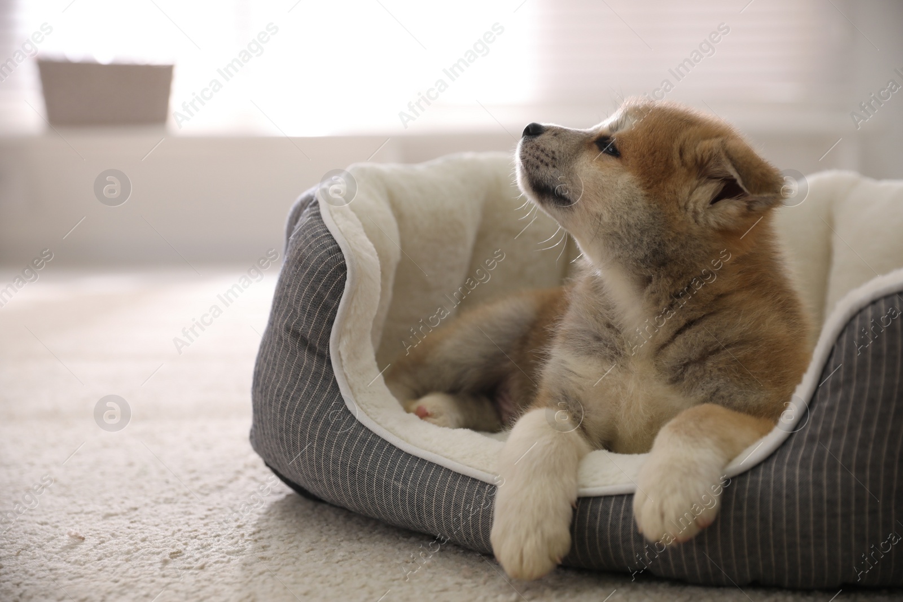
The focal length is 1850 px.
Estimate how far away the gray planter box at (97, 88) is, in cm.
250.8
